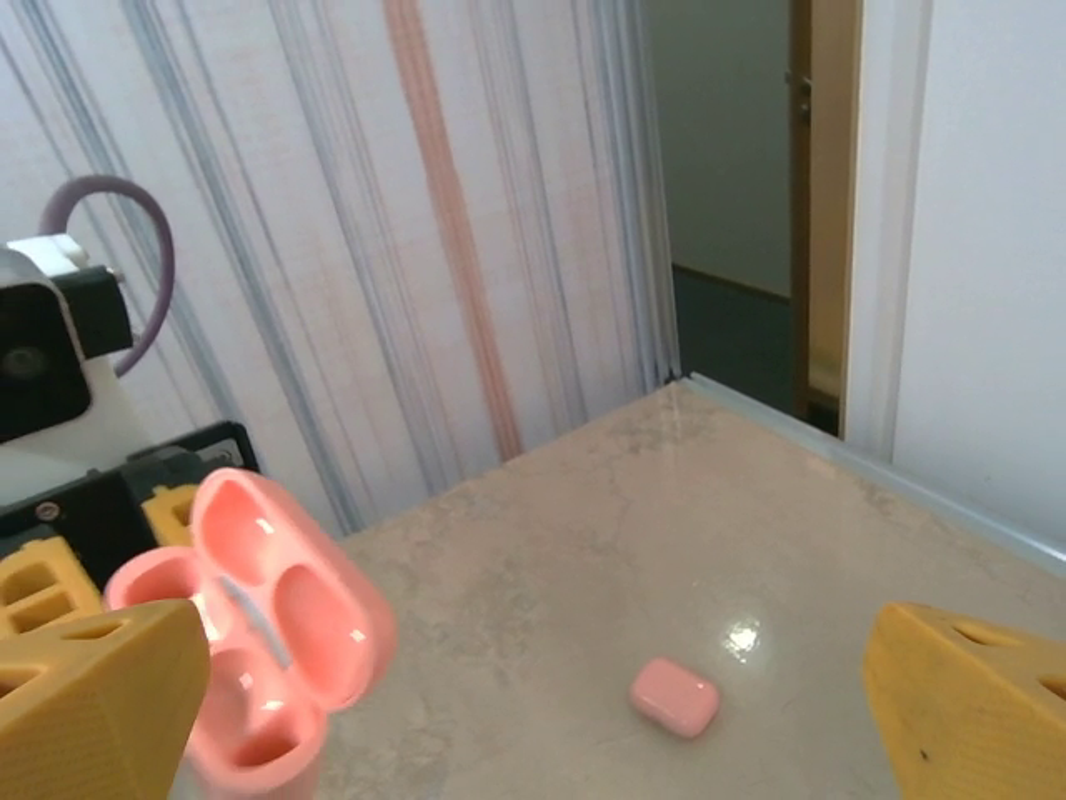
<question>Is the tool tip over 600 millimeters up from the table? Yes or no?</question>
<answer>No</answer>
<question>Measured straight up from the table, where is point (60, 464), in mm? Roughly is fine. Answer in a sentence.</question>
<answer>Point (60, 464) is 367 millimeters above the table.</answer>
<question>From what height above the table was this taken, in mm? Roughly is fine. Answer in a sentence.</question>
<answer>The camera is 443 millimeters above the table.</answer>
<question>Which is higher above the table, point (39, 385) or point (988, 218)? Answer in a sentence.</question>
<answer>The one that's higher is point (39, 385).</answer>
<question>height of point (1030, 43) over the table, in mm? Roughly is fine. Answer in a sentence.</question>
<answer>Measured up from the table, point (1030, 43) is at 370 millimeters.</answer>
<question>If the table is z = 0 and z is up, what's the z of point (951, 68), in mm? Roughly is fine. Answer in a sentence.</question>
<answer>Measured up from the table, point (951, 68) is at 357 millimeters.</answer>
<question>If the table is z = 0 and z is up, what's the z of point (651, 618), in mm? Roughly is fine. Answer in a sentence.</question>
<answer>Relative to the table, the height of point (651, 618) is 0 millimeters.</answer>
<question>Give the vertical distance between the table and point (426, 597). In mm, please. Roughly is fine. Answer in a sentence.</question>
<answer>Point (426, 597) is 0 millimeters above the table.</answer>
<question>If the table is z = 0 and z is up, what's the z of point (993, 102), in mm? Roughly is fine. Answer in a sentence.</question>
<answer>Relative to the table, the height of point (993, 102) is 331 millimeters.</answer>
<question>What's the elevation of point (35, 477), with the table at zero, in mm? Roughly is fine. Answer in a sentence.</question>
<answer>Relative to the table, the height of point (35, 477) is 367 millimeters.</answer>
